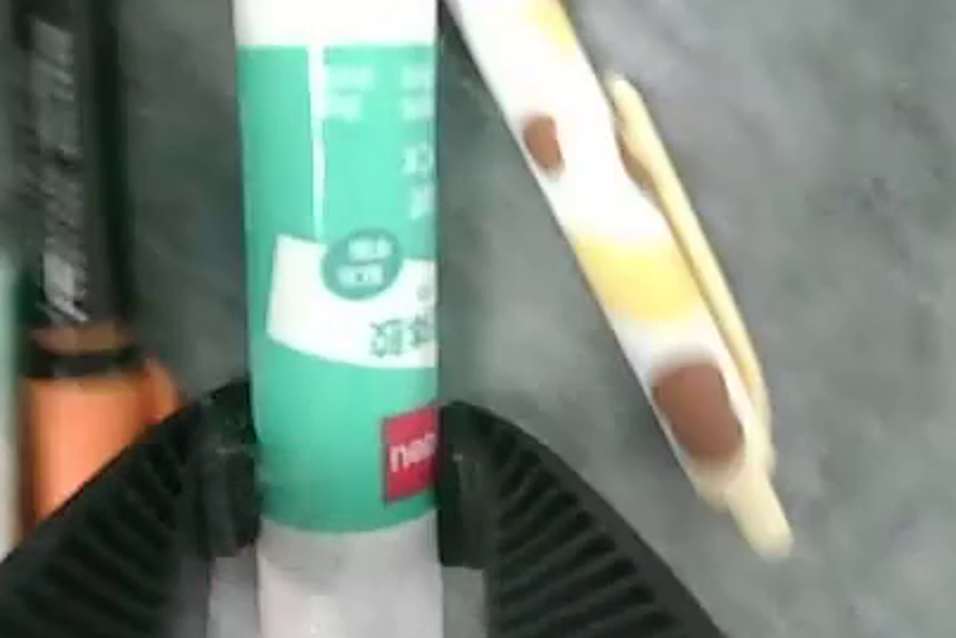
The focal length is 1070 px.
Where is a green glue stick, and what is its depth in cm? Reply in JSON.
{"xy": [335, 231], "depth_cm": 10.0}
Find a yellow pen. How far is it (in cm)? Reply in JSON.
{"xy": [542, 138], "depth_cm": 11.4}
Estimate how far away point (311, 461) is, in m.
0.106
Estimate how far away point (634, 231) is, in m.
0.117
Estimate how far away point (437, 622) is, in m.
0.118
